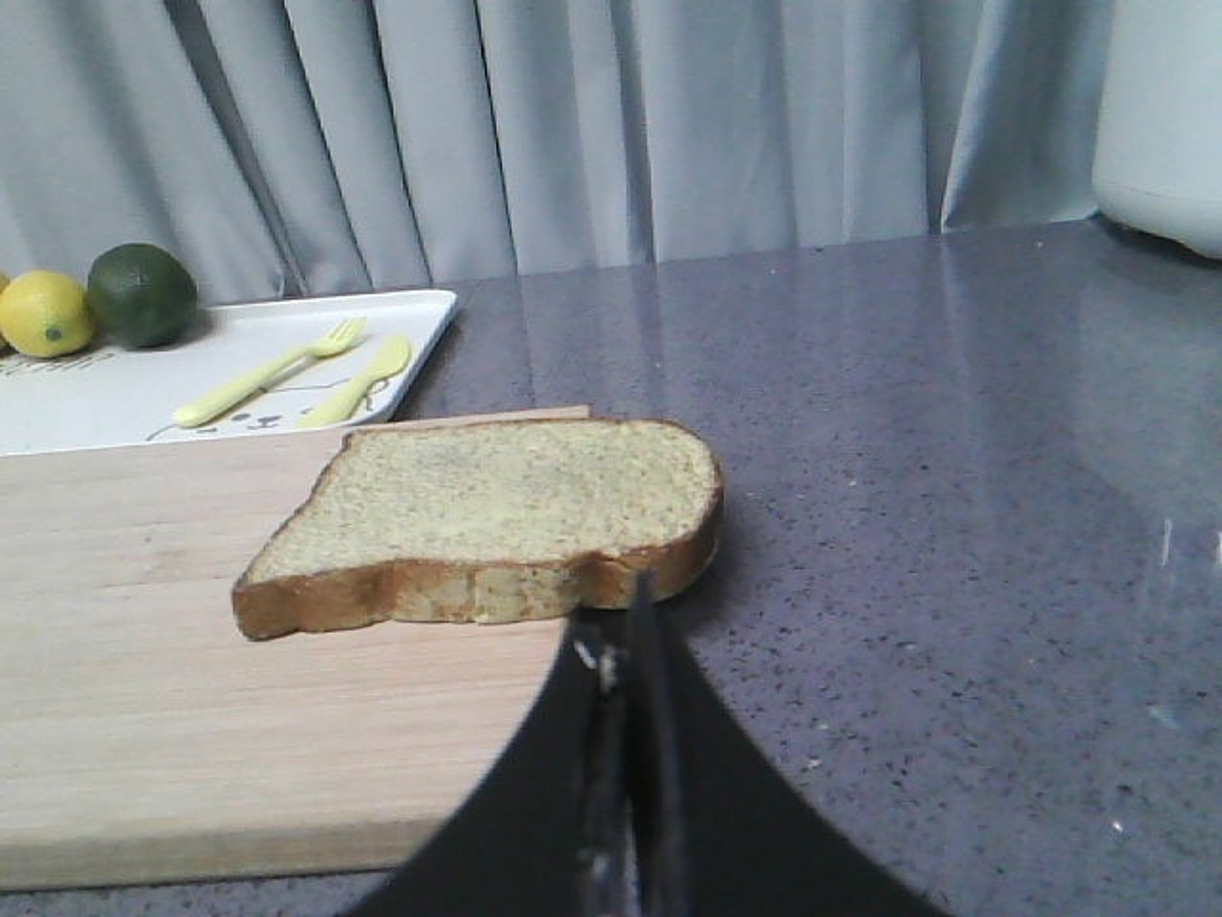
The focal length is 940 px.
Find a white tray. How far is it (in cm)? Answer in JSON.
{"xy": [113, 383], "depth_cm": 58.3}
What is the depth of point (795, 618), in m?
0.29
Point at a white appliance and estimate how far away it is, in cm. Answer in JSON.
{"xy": [1165, 113], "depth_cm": 56.7}
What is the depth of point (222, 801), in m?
0.22
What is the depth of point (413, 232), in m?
0.76
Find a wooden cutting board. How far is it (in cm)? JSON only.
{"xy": [132, 648], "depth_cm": 28.1}
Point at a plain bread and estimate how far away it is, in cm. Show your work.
Location: (499, 518)
Opposite edges: (273, 534), (720, 503)
Size in the image = √((720 − 273)² + (534 − 503)²) = 448 px
Physical size ≈ 14.3 cm
Distance from the camera = focal length × physical size ÷ size in the image = 940 × 14.3 ÷ 448 = 30.0 cm
